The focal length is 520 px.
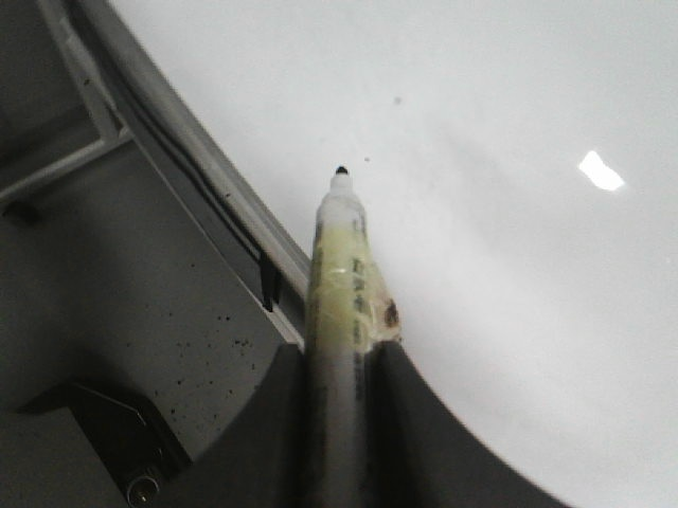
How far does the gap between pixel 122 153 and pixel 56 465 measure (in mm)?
734

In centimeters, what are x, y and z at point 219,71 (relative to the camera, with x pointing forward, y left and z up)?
(31.9, 7.6, 10.5)

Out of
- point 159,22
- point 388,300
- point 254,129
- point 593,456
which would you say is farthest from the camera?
point 159,22

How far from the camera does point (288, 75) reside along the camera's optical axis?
29.3 cm

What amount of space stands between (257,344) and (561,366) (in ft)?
2.967

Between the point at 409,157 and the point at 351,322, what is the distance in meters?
0.166

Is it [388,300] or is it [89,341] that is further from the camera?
[89,341]

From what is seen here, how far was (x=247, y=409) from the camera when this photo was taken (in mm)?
85

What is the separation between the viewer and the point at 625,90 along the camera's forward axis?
0.689ft

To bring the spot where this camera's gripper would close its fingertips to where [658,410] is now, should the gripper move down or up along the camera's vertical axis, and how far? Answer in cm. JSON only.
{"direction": "down", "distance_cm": 4.1}

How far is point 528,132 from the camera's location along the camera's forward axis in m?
0.233

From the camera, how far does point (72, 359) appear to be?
1035 millimetres

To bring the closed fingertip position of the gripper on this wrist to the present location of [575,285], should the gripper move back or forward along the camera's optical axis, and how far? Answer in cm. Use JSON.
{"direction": "forward", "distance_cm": 11.7}

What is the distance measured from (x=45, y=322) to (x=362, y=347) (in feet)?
3.730

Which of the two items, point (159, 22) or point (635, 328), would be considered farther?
point (159, 22)

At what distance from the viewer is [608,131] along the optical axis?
216 millimetres

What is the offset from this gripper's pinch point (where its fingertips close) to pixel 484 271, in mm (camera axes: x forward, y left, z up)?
(138, -69, 18)

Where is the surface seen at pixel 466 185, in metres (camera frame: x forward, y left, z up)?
(0.252, -0.060, 0.028)

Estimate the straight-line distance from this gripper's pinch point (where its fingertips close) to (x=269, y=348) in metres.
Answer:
1.002

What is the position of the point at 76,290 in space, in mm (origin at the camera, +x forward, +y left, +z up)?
(1091, 556, -99)

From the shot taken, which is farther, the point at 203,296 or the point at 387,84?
the point at 203,296

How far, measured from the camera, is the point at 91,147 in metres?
1.165

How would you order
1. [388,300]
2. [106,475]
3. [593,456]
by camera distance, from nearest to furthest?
[388,300] → [593,456] → [106,475]

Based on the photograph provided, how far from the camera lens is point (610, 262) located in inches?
8.86

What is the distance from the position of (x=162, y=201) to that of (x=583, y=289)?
1.092m

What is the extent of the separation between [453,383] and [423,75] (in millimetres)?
159

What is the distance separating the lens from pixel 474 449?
7.5 cm
